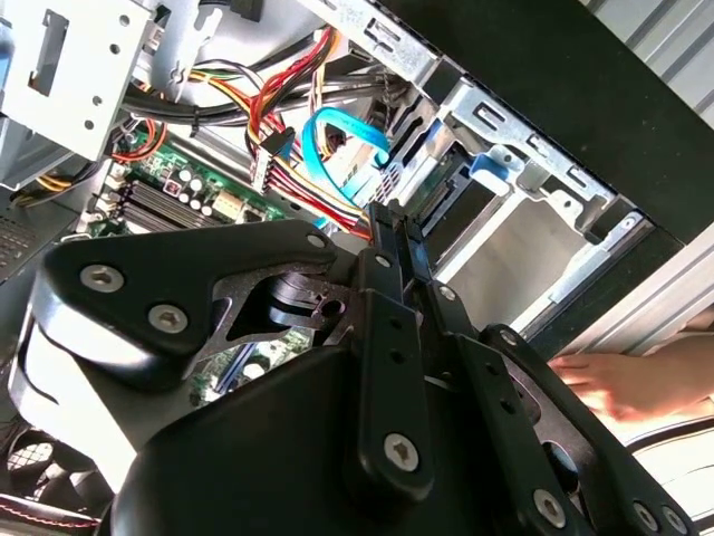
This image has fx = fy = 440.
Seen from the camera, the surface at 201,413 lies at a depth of 6.5 cm.
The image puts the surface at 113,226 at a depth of 34.1 cm.
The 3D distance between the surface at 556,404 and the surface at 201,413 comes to 8.0 cm.
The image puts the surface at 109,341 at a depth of 6.6 cm.
